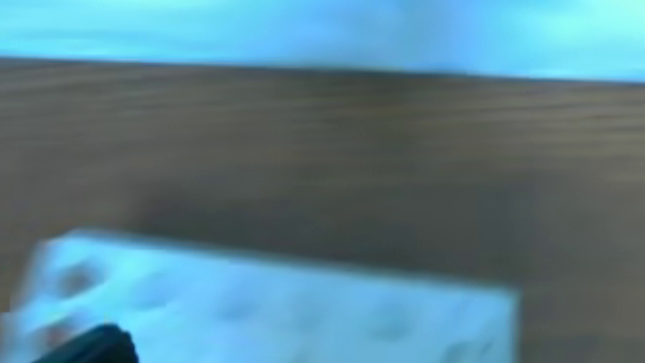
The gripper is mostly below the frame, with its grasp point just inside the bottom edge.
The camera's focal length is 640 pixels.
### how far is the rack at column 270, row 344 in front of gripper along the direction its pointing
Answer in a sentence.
Looking down the gripper's axis, the fingertips are behind the rack at column 270, row 344 by 9.5 centimeters.

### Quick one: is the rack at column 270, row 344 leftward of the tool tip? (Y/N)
Y

